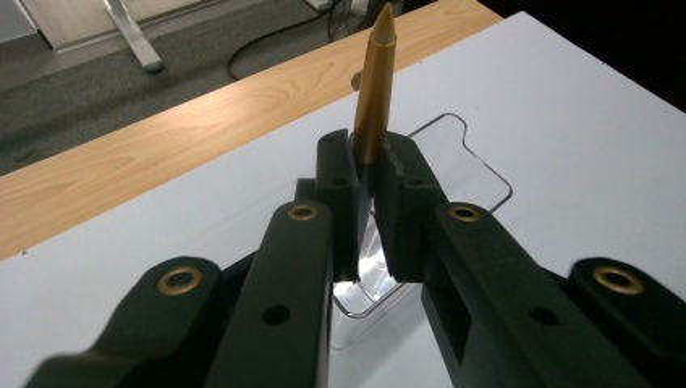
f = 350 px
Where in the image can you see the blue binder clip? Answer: I can't see the blue binder clip here.
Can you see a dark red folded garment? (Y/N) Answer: N
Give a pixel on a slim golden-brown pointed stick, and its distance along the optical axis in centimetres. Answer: (376, 80), 9.3 cm
